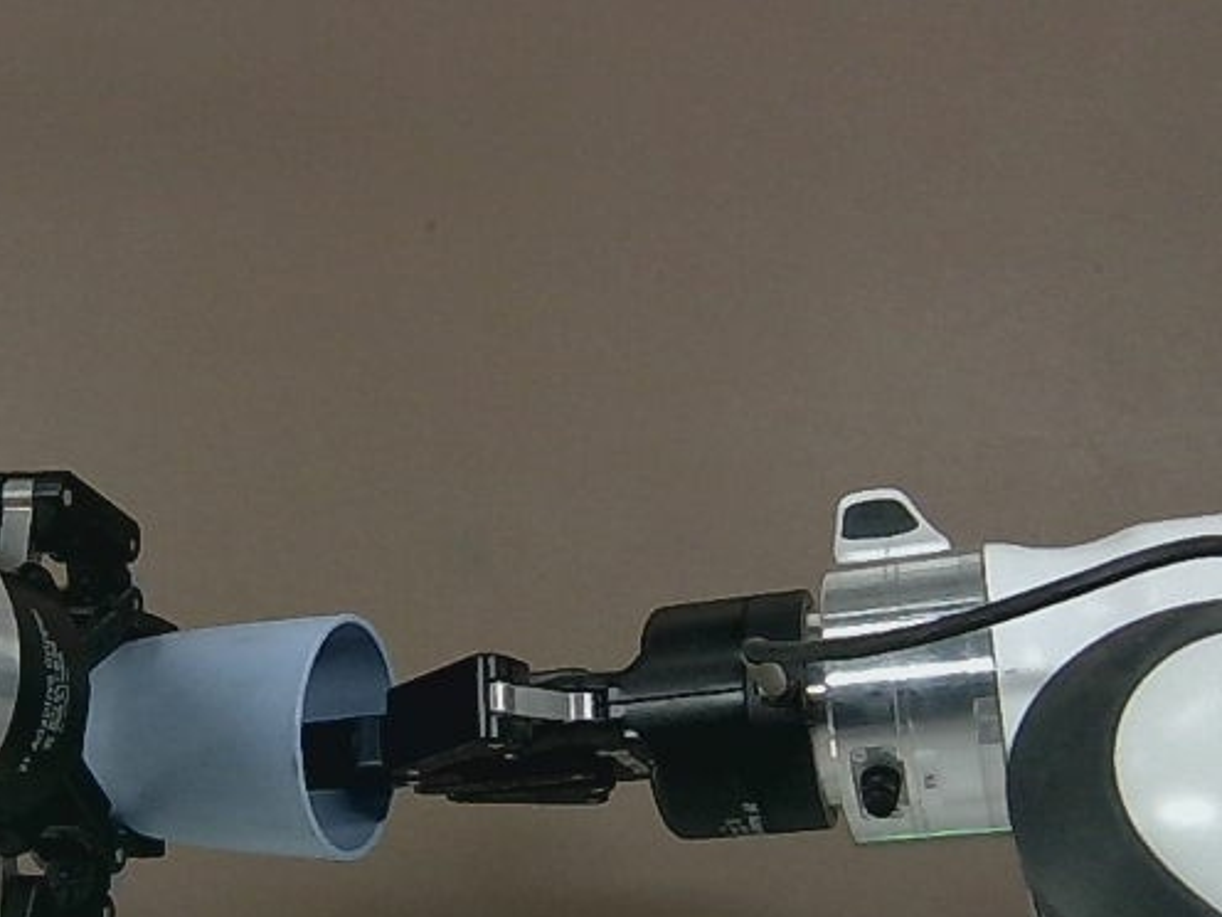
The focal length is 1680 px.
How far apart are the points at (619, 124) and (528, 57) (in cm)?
6.0
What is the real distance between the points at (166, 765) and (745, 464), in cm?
44.1
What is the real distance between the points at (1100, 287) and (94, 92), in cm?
53.5
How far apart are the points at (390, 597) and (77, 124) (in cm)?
29.9
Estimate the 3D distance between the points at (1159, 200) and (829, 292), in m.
0.180
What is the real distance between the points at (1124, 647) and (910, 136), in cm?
58.1
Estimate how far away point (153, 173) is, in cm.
87.9
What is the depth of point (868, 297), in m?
0.873
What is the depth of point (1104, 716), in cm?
36.2
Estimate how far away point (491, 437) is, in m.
0.866
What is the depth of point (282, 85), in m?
0.883
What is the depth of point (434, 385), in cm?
87.2
